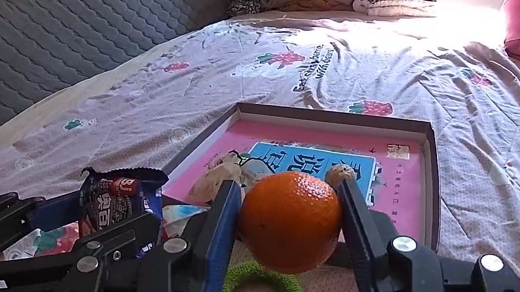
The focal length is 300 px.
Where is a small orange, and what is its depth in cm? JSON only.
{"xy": [289, 215], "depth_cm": 9.8}
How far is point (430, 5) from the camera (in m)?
1.15
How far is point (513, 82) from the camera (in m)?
0.50
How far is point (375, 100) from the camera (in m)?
0.52
